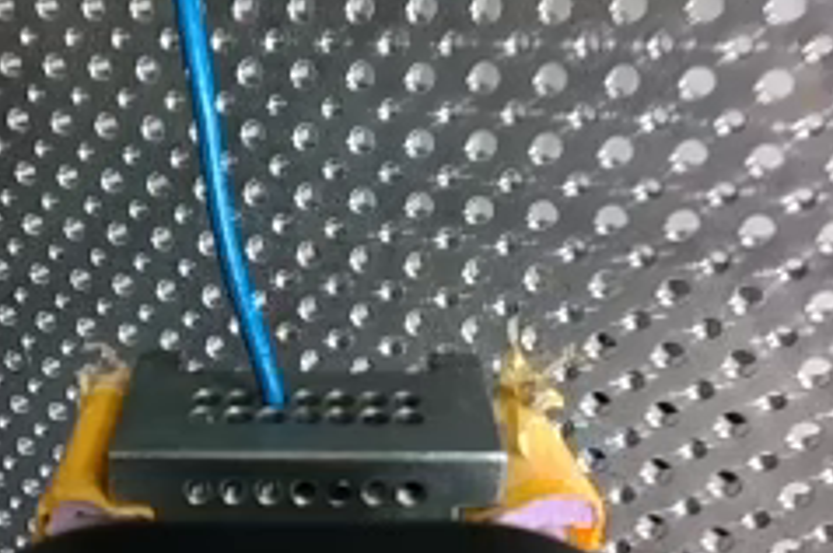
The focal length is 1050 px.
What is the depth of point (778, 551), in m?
0.321
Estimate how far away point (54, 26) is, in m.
0.366
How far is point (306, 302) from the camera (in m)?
0.362
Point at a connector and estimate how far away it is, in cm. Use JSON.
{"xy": [299, 477], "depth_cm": 11.4}
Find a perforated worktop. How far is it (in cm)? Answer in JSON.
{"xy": [698, 183], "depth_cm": 29.4}
